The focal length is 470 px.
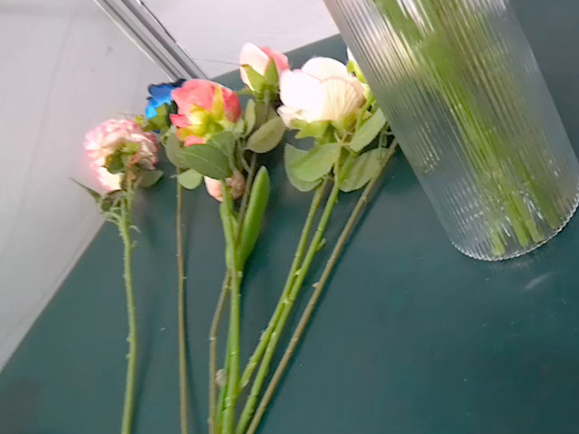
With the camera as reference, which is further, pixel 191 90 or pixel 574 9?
pixel 191 90

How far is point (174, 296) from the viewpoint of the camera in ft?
1.600

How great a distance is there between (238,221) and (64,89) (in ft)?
1.309

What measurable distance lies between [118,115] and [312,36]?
11.64 inches

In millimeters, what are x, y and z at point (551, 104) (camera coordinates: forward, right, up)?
(242, 142, 58)

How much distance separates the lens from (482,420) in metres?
0.211

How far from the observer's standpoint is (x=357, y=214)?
37.7cm

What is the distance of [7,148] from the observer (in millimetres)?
686

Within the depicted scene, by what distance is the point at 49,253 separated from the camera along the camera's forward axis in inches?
27.52

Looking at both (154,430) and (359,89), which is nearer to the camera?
(154,430)

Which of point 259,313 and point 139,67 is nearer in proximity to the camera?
point 259,313

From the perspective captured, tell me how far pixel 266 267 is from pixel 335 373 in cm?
14.0

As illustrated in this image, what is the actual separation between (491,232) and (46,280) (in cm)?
60.6

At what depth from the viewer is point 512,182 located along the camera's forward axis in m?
0.241

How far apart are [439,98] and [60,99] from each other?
2.034 ft

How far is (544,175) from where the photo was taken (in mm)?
241

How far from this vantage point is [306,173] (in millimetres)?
429

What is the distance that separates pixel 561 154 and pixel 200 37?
0.654 meters

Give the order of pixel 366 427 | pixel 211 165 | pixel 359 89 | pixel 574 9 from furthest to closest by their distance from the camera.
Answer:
1. pixel 211 165
2. pixel 359 89
3. pixel 574 9
4. pixel 366 427

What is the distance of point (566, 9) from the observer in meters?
0.372

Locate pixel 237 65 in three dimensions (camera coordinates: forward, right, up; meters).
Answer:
(0.801, -0.068, 0.211)

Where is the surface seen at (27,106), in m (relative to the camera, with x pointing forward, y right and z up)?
(0.704, -0.310, 0.120)

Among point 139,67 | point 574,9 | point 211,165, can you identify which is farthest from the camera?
point 139,67
